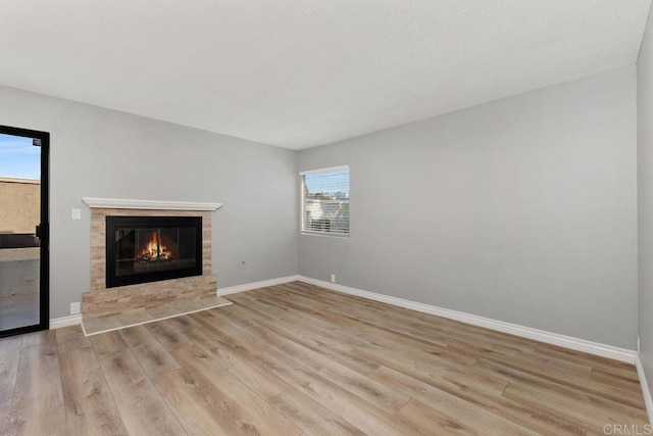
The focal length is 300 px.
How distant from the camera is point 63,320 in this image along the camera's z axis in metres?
3.38

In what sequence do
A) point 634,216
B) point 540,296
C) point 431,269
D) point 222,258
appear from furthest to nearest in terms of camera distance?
point 222,258, point 431,269, point 540,296, point 634,216

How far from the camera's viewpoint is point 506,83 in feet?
9.53

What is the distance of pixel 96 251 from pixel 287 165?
10.7 feet

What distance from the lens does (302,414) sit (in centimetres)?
190

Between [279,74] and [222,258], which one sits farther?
[222,258]

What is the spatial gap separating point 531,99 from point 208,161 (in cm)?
427

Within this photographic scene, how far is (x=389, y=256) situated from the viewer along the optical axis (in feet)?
14.3

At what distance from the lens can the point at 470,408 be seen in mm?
1948

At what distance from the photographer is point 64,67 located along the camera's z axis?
266 centimetres

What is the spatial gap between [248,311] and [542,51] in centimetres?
408

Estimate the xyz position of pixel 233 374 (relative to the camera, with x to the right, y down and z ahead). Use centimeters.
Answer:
(-75, 126, 238)

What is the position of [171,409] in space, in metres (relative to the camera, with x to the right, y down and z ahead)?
(-1.01, 1.26, 1.93)

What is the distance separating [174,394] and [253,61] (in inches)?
106

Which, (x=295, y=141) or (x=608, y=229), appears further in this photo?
(x=295, y=141)

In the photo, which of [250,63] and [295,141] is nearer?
[250,63]

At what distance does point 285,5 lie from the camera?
1873mm

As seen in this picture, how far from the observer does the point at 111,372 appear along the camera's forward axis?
2396 mm

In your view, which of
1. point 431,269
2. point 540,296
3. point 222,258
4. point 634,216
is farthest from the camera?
point 222,258

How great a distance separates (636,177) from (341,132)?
10.9 feet

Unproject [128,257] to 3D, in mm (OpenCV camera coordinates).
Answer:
(-2657, 533, 3951)

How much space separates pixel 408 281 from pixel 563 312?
5.59 feet

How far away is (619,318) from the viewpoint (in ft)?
8.52
